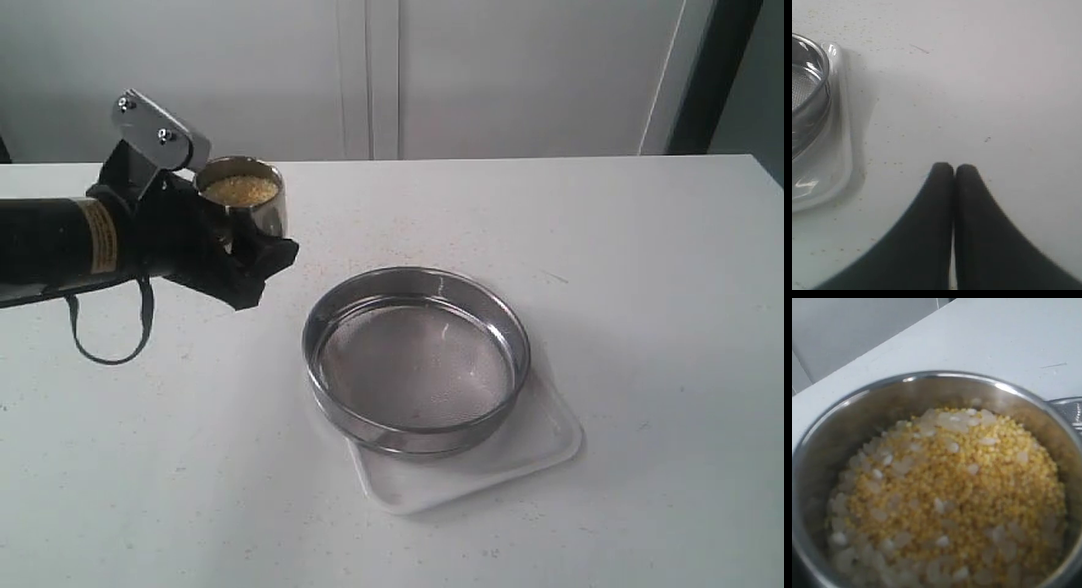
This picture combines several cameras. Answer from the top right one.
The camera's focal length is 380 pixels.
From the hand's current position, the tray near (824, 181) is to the left.
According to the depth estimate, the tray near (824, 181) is 32.3 centimetres from the camera.
